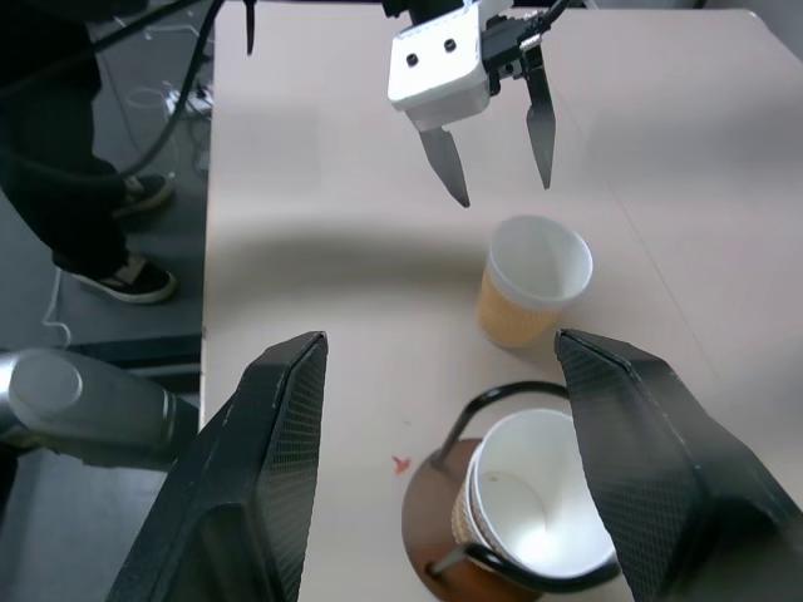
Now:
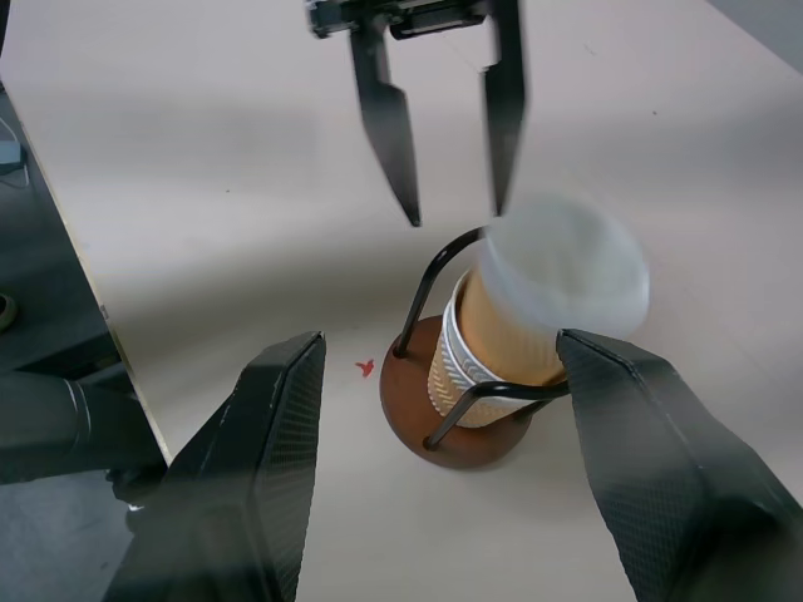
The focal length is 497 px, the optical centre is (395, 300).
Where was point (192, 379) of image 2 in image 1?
hidden
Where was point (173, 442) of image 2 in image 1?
hidden
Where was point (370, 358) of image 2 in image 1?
[408, 456]
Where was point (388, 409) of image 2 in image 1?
[406, 519]
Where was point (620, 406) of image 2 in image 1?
on the gripper
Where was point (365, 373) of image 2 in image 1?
[398, 470]
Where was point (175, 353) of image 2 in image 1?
hidden
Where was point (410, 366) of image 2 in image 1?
[441, 482]
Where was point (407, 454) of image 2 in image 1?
[407, 571]
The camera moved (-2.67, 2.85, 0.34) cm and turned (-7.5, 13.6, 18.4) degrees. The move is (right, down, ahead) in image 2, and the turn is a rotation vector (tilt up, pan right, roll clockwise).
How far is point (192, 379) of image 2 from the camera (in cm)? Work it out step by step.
Match in image 1: hidden, so can't triangulate
Depth by eye: about 31.5 cm
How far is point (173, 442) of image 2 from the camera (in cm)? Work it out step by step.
Match in image 1: hidden, so can't triangulate
Depth by eye: about 29.7 cm
